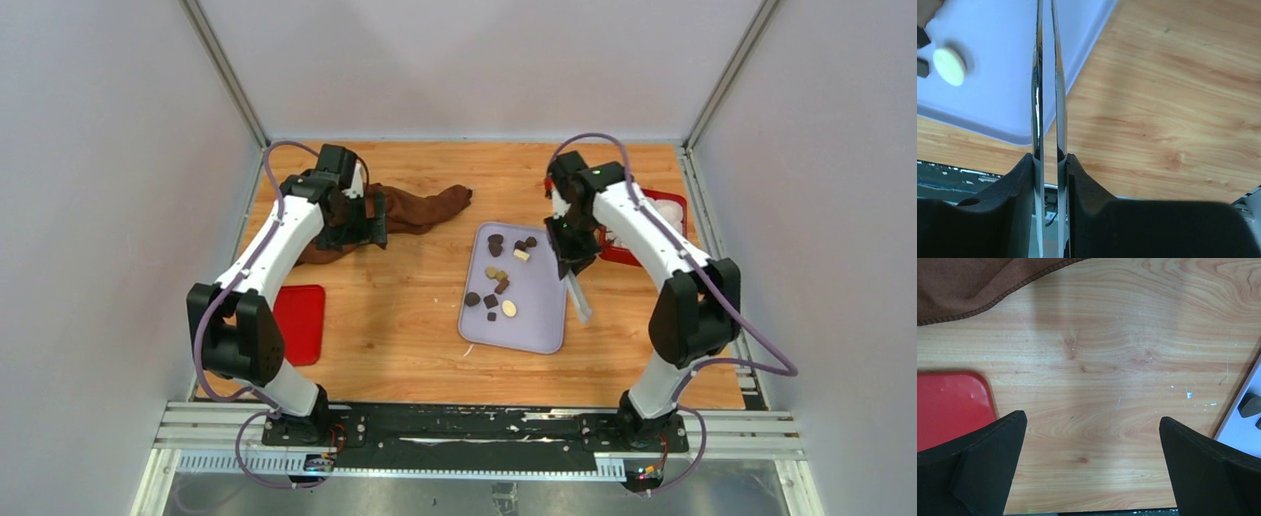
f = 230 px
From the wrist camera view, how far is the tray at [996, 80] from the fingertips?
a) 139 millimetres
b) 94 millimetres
a)
